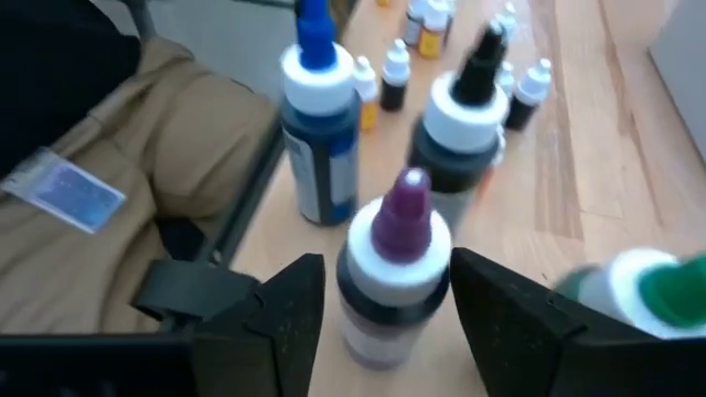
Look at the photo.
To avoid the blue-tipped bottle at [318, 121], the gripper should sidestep right.
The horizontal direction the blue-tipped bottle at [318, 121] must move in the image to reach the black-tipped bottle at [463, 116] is right.
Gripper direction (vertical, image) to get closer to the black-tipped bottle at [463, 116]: up.
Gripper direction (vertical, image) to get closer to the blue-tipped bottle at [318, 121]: up.
